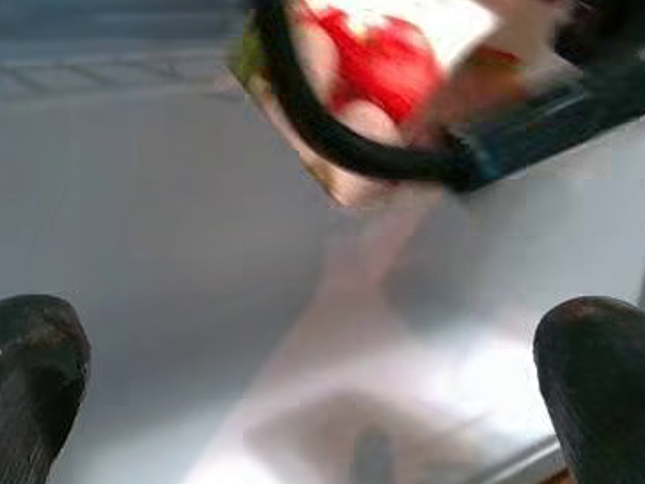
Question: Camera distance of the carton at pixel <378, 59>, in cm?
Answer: 16.3cm.

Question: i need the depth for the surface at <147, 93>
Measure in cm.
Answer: 38.9cm.

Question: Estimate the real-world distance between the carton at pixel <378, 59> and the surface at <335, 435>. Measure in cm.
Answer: 26.2cm.

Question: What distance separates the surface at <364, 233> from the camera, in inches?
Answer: 21.0in.

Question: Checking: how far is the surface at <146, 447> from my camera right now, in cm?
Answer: 35.7cm.

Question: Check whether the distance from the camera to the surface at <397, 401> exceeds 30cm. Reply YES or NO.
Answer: YES.

